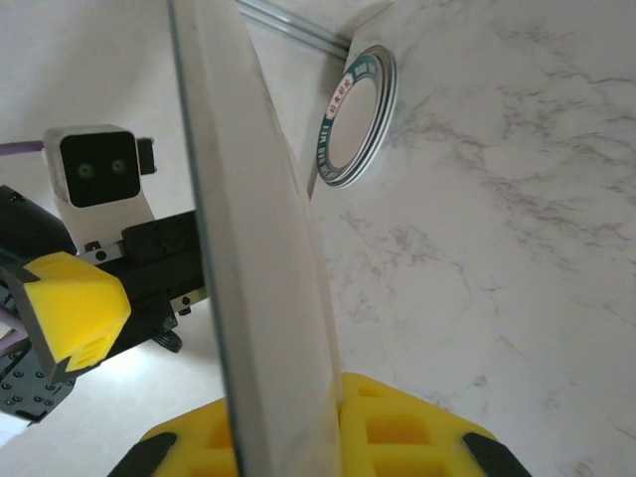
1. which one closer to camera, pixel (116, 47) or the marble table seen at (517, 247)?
the marble table seen at (517, 247)
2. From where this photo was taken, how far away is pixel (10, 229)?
25.3 centimetres
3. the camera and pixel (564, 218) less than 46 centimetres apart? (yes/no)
yes
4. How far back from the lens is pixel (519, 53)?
33.3 centimetres
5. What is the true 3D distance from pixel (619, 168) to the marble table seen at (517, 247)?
8.3 centimetres
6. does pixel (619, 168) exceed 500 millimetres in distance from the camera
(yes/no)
no
